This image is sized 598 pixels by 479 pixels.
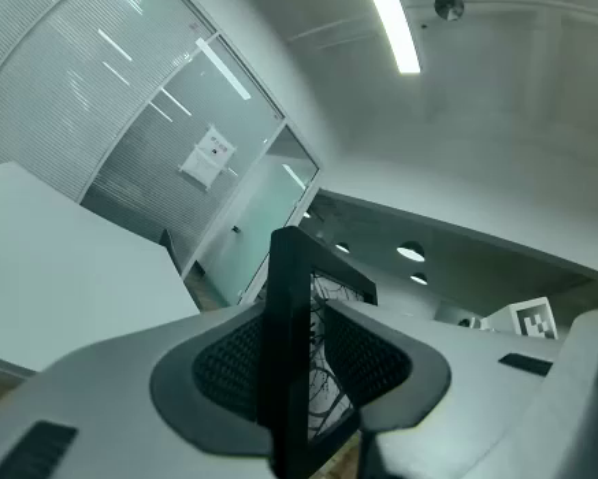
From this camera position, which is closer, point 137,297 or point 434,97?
point 137,297

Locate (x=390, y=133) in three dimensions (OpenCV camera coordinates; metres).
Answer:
(1.239, -1.379, 2.386)

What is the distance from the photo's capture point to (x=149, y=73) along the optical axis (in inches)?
27.06

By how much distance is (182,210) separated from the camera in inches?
49.57

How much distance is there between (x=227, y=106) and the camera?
109.3 centimetres

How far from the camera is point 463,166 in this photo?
192.7 cm

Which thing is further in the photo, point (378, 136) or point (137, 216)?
point (378, 136)

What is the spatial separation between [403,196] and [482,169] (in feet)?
3.246

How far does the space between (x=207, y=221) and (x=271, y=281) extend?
1.509 metres

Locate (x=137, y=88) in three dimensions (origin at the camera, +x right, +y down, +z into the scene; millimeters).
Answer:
(-812, -721, 691)

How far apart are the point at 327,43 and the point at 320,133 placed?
3.342 ft

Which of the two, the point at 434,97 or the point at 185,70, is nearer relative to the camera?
the point at 185,70

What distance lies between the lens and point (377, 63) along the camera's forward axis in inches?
70.56

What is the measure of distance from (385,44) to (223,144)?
2072 mm

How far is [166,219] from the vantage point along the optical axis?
3.951 ft

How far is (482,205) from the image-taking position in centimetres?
175.6

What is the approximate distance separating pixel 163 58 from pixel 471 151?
2.982 meters

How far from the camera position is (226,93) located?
1039 mm

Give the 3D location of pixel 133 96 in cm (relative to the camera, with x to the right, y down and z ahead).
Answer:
(-83.5, -68.2, 70.2)

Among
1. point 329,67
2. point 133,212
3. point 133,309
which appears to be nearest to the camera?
point 133,309

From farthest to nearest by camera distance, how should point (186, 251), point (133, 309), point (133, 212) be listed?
1. point (186, 251)
2. point (133, 212)
3. point (133, 309)

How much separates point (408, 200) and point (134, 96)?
2.526m

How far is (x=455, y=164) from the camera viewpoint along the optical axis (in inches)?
78.03
